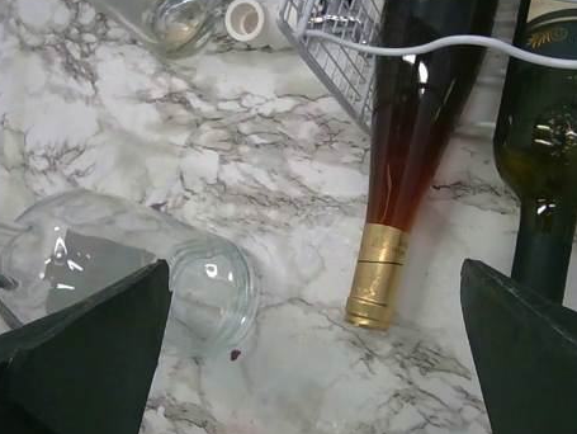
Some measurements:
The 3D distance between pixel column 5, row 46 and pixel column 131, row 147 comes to 10.9 inches.
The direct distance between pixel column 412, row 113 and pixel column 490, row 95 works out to 3.0 inches.
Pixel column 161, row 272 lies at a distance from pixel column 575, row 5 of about 9.9 inches.
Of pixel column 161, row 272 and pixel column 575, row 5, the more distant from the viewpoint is pixel column 575, row 5.
